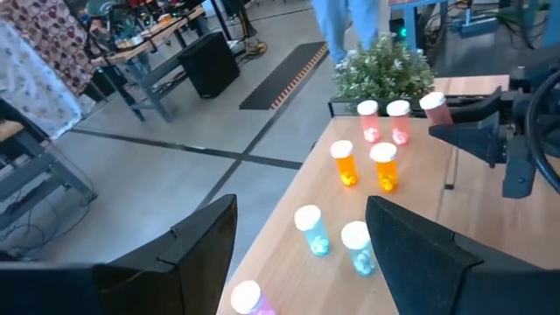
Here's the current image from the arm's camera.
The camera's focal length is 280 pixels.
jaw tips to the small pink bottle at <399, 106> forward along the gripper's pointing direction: 11in.
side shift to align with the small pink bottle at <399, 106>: Right: 6in.
